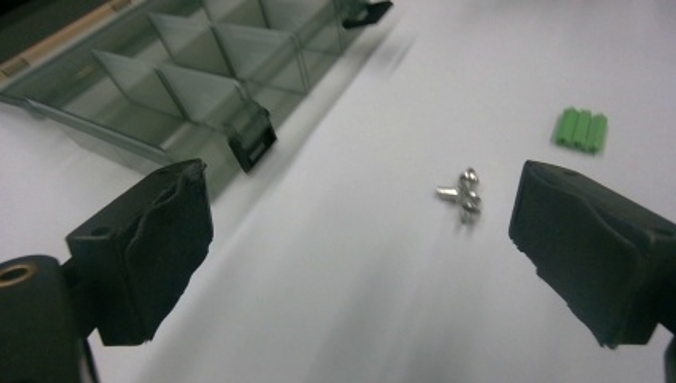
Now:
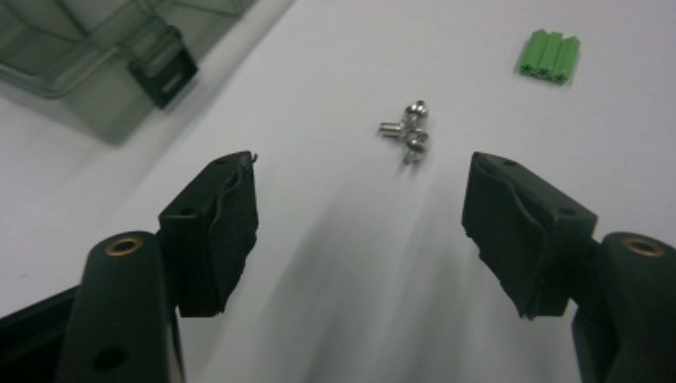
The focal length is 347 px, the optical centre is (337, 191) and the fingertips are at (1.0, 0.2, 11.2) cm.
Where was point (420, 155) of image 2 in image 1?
[474, 216]
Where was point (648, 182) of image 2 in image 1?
out of view
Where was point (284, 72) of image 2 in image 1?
[348, 142]
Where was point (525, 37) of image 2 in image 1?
[557, 113]
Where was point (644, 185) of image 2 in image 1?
out of view
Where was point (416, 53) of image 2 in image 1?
[463, 127]
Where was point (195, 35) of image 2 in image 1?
[271, 111]
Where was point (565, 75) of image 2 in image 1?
[596, 147]
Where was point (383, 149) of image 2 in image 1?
[441, 210]
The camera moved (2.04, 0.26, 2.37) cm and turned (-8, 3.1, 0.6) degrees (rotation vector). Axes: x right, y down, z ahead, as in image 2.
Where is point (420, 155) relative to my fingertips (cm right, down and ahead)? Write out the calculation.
In image 1: (474, 216)
Lens distortion: small
Corrected for the turn = (474, 216) rotated by (8, -3.1, -0.6) degrees = (453, 166)
Shift in x = 453 − 420 = 33 px
Pixels from centre = 453 − 337 = 116 px
Depth = (focal length × move right − pixels from centre × move ahead) ÷ shift = (347 × 2.04 − 116 × 2.37) ÷ 33 = (707.88 − 274.92) ÷ 33 = 432.96 ÷ 33 = 13.1 cm
Right of the camera = (x − centre x) × depth ÷ focal length = (420 − 337) × 13.1 ÷ 347 = 3.1 cm
Down from the camera = (y − centre y) × depth ÷ focal length = (155 − 191) × 13.1 ÷ 347 = -1.4 cm
From the fingertips = (right, down, depth) − fingertips = (3.1, -1.4, 13.1) − (1.0, 0.2, 11.2) = (2.1, -1.6, 1.9) cm
Is that point where the fingertips would close? no
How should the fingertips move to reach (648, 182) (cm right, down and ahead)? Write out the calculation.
In image 1: out of view, so can't triangulate
Depth by eye ≈ 11.8 cm
Right of the camera = (x − centre x) × depth ÷ focal length = (648 − 337) × 11.8 ÷ 347 = 10.6 cm
Down from the camera = (y − centre y) × depth ÷ focal length = (182 − 191) × 11.8 ÷ 347 = -0.3 cm
From the fingertips = (right, down, depth) − fingertips = (10.6, -0.3, 11.8) − (1.0, 0.2, 11.2) = (9.6, -0.5, 0.6) cm
Is that point where the fingertips would close? no
